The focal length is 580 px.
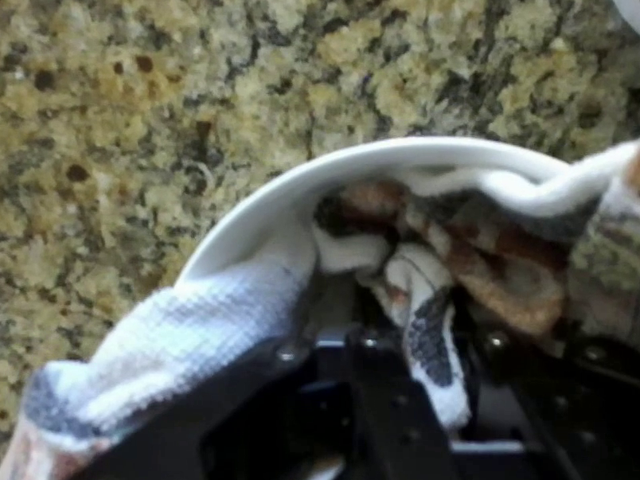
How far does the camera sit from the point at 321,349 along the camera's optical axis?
0.129 meters

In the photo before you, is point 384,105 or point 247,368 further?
point 384,105

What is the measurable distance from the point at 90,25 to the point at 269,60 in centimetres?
5.9

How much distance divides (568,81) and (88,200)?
0.508 feet

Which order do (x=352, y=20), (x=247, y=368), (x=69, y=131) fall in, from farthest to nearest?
(x=69, y=131) > (x=352, y=20) > (x=247, y=368)

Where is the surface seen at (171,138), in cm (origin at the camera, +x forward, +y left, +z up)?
(18.8, 4.8, 3.3)

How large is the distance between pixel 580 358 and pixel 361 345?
1.72 inches

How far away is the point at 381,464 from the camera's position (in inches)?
3.23

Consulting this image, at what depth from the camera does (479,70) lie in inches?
6.69

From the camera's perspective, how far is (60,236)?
203mm

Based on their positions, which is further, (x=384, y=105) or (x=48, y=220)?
(x=48, y=220)

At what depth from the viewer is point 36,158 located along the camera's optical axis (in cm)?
19.7

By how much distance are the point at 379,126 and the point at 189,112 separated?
6.0 centimetres

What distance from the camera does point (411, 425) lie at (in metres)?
0.092

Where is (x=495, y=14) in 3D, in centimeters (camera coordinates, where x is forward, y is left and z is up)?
(16.6, -4.8, 6.3)

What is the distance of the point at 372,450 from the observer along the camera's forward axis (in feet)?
0.286

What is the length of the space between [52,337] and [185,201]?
77mm

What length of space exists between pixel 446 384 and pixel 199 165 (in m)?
0.104

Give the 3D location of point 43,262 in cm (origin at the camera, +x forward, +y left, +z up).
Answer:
(20.7, 10.0, -0.8)

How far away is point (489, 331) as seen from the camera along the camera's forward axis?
132 millimetres

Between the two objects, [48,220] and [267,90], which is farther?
[48,220]

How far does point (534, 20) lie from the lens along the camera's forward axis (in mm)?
165

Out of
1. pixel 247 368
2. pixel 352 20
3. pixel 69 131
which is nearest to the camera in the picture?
pixel 247 368
